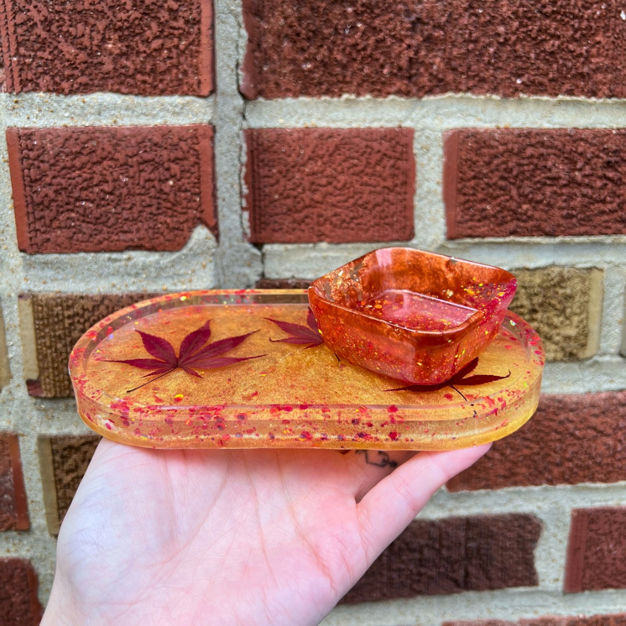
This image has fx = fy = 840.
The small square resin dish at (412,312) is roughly 0.07 metres across.
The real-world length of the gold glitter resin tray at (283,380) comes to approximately 0.22 metres.
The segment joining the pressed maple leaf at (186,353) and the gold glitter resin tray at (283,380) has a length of 0.06 metres.
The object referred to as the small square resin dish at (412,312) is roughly 0.10 metres long.
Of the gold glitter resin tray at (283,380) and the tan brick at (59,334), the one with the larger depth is the tan brick.
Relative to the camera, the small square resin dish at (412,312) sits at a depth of 0.44 metres.
